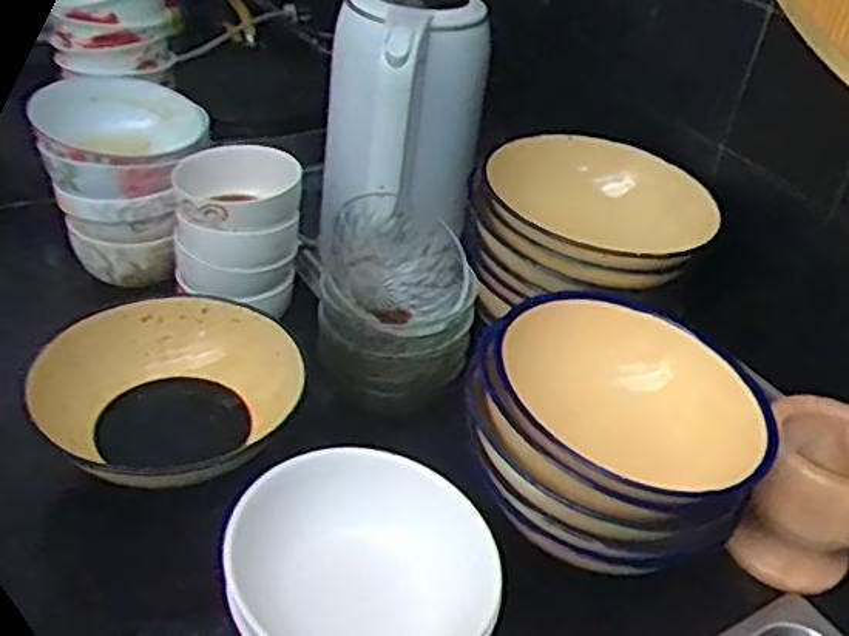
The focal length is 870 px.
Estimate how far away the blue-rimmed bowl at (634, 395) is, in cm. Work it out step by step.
Endpoints: (501, 341), (766, 454)
True span: about 19.5 cm
Apparent span = sqrt((766 - 501)^2 + (454 - 341)^2) = 288 px
Distance from the camera = focal length * true span / apparent span = 870 * 19.5 / 288 = 58.9 cm
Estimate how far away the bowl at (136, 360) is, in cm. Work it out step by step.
Endpoints: (23, 392), (303, 392)
True span: about 20.7 cm
Apparent span = 303 - 23 = 280 px
Distance from the camera = focal length * true span / apparent span = 870 * 20.7 / 280 = 64.3 cm
